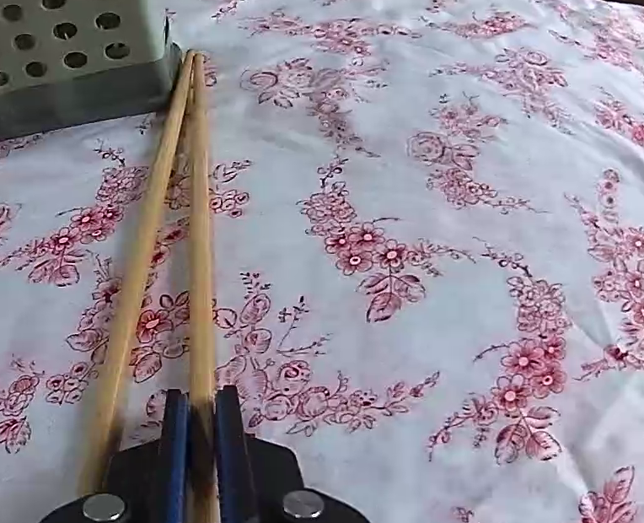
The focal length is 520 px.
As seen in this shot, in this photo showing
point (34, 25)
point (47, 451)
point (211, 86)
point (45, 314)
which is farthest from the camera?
point (211, 86)

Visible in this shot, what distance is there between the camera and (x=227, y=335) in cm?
14.3

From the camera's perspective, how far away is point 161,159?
17.9 centimetres

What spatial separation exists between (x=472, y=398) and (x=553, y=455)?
2.9 centimetres

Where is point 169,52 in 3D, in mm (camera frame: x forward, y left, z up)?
(214, 65, 95)

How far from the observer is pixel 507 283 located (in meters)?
0.157

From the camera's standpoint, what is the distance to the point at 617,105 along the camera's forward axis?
228 millimetres

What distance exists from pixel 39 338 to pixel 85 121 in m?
0.110

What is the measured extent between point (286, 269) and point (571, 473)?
0.338ft

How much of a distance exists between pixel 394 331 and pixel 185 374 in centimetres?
5.9

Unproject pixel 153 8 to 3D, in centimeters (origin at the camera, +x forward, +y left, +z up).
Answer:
(18.0, 6.1, 10.0)

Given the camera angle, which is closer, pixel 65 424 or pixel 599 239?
pixel 65 424

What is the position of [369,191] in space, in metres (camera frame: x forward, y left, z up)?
(0.182, -0.017, 0.024)

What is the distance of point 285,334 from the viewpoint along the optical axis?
0.473ft

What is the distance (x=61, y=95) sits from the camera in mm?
195

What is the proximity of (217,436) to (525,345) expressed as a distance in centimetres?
9.4

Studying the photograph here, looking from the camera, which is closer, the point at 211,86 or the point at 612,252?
the point at 612,252

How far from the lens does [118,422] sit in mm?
124

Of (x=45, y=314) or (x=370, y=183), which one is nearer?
(x=45, y=314)

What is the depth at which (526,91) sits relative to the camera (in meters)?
0.228

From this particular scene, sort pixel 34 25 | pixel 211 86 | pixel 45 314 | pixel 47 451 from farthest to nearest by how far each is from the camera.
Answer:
pixel 211 86
pixel 34 25
pixel 45 314
pixel 47 451

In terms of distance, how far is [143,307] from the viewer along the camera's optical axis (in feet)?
0.484

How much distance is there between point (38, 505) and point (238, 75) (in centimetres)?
19.3
